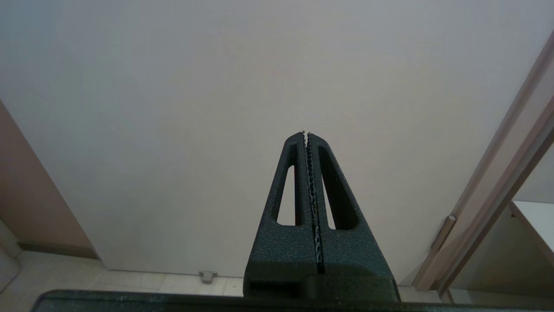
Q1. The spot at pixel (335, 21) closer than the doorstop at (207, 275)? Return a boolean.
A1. true

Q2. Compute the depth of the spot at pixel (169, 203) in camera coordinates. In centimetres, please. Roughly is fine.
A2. 58 centimetres

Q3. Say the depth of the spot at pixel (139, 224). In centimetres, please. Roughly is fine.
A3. 65 centimetres

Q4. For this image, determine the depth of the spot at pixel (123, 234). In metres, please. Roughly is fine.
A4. 0.69 metres

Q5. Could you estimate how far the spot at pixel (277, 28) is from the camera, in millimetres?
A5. 330 millimetres

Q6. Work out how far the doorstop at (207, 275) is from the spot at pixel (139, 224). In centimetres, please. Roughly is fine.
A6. 26 centimetres

